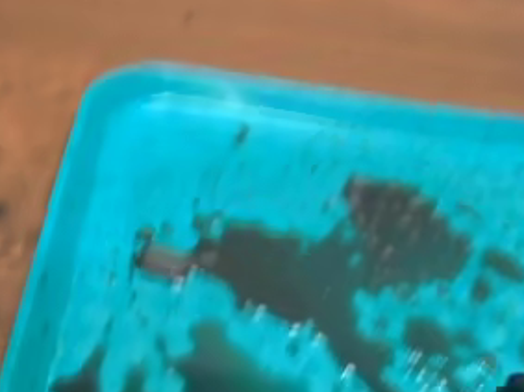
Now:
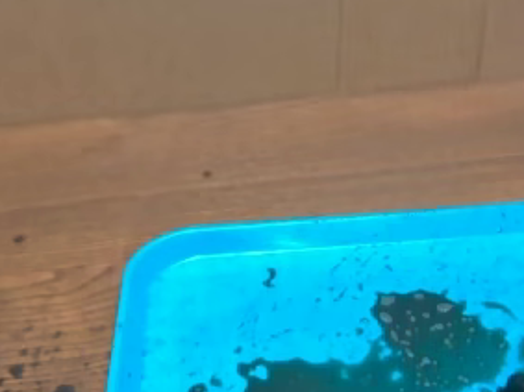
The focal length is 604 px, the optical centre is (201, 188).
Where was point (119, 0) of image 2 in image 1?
out of view
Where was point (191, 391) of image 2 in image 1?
[139, 232]
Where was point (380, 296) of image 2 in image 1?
[353, 177]
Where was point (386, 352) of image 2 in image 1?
[350, 232]
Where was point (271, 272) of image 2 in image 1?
[243, 128]
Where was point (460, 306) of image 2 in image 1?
[432, 202]
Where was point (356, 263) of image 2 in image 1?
[334, 139]
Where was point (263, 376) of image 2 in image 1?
[218, 232]
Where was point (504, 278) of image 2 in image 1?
[479, 185]
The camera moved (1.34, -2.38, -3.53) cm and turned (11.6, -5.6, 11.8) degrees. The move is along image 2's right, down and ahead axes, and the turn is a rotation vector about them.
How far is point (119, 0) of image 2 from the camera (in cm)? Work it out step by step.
Same point in image 1: out of view, so can't triangulate
Depth ≈ 56.4 cm
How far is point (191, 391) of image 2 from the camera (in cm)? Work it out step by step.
Same point in image 1: (139, 232)
Lens distortion: small
With the camera's turn undone = (139, 232) rotated by (-11.6, 5.6, -11.8) degrees = (220, 363)
Shift in x = 220 − 191 = 29 px
Pixels from centre = 220 − 201 = 19 px
Depth = (focal length × move right − pixels from centre × move ahead) ÷ shift = (604 × 1.34 − 19 × (-3.53)) ÷ 29 = (809.36 − (-67.07)) ÷ 29 = 876.43 ÷ 29 = 30.2 cm
